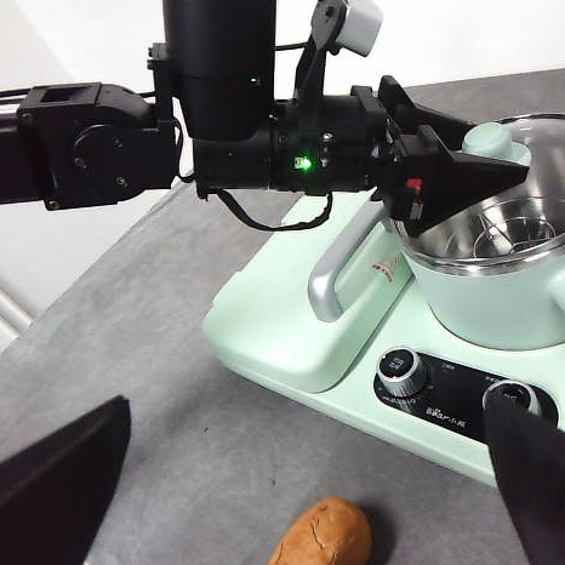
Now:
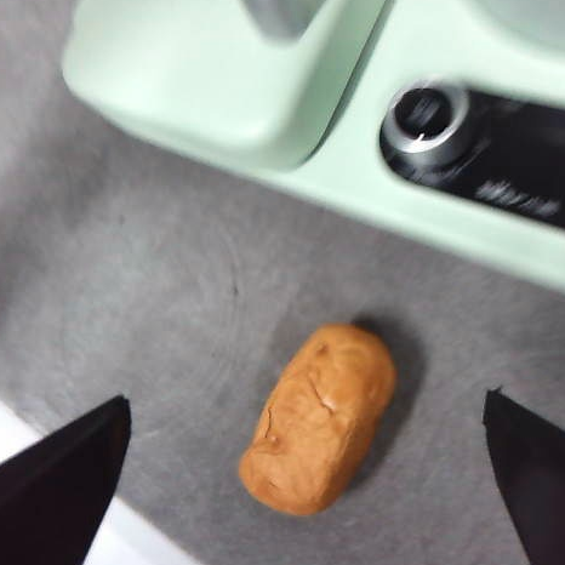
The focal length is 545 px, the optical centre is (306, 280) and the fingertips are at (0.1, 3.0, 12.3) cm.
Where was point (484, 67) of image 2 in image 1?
[434, 345]
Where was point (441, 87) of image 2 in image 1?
[408, 350]
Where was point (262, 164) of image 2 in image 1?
[304, 388]
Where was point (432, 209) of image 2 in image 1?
[400, 421]
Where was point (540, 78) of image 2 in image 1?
[459, 352]
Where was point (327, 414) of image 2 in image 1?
[318, 548]
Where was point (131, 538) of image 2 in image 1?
out of view
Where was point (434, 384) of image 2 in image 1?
[399, 555]
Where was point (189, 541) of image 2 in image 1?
out of view
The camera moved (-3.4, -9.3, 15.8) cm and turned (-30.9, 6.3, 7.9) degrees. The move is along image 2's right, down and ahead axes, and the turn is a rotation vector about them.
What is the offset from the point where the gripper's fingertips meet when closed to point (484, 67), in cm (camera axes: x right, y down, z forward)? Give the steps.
In image 1: (434, 345)
Lens distortion: small
With the camera's turn undone = (434, 345) rotated by (30.9, -6.3, -7.9) degrees = (366, 22)
Parallax in x = 366 - 484 = -118 px
Pixels from centre = 366 - 306 = 60 px
Depth = (focal length * move right - pixels from centre * move ahead) / parallax = (545 * (-3.4) - 60 * 15.8) / (-118) = (-1853 - 948) / (-118) = -2801 / (-118) = 23.7 cm
Right of the camera ≈ 7.6 cm
Down from the camera ≈ -9.2 cm
Offset = (right, down, depth) - fingertips = (7.6, -9.2, 23.7) - (0.1, 3.0, 12.3) = (7.5, -12.2, 11.4) cm
Between the fingers? no
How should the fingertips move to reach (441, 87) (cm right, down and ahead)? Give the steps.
In image 1: (408, 350)
Lens distortion: small
With the camera's turn undone = (408, 350) rotated by (30.9, -6.3, -7.9) degrees = (339, 32)
Parallax in x = 339 - 441 = -102 px
Pixels from centre = 339 - 306 = 33 px
Depth = (focal length * move right - pixels from centre * move ahead) / parallax = (545 * (-3.4) - 33 * 15.8) / (-102) = (-1853 - 521.4) / (-102) = -2374.4 / (-102) = 23.3 cm
Right of the camera = (x - centre x) * depth / focal length = (441 - 306) * 23.3 / 545 = 5.8 cm
Down from the camera = (y - centre y) * depth / focal length = (87 - 280) * 23.3 / 545 = -8.3 cm
Offset = (right, down, depth) - fingertips = (5.8, -8.3, 23.3) - (0.1, 3.0, 12.3) = (5.7, -11.3, 11.0) cm
Between the fingers? no
